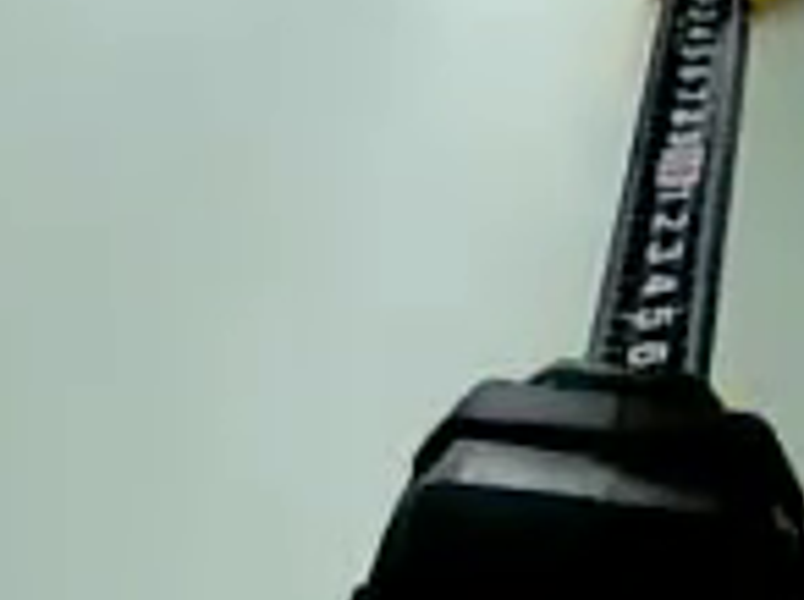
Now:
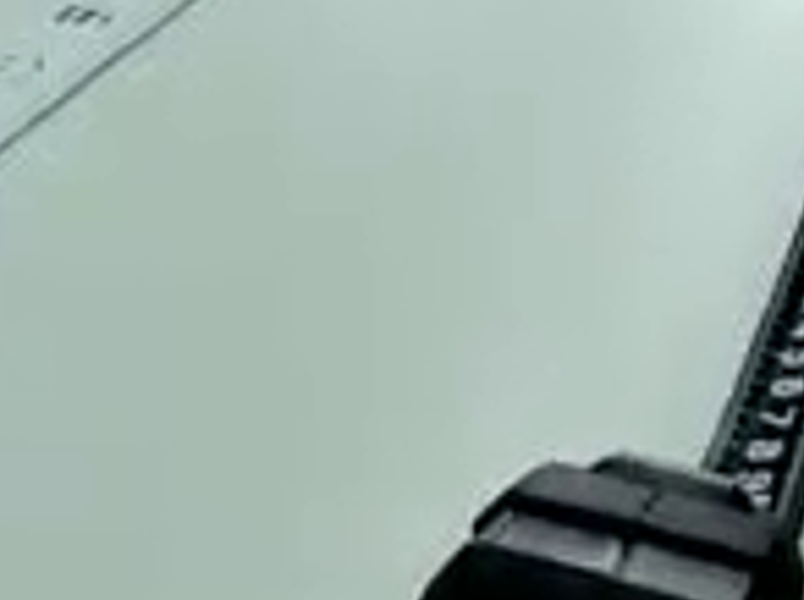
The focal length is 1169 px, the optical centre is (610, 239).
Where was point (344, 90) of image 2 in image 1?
[131, 25]
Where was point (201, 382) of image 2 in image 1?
[15, 356]
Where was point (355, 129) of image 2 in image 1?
[147, 65]
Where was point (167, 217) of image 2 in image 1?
out of view
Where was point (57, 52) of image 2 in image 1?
out of view
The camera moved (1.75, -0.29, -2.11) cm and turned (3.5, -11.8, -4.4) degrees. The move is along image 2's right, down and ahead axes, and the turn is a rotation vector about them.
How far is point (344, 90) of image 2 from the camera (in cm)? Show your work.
In image 1: (131, 25)
Lens distortion: too large to triangulate
Depth by eye ≈ 36.7 cm
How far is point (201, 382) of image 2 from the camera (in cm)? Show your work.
In image 1: (15, 356)
Lens distortion: too large to triangulate
Depth by eye ≈ 26.0 cm
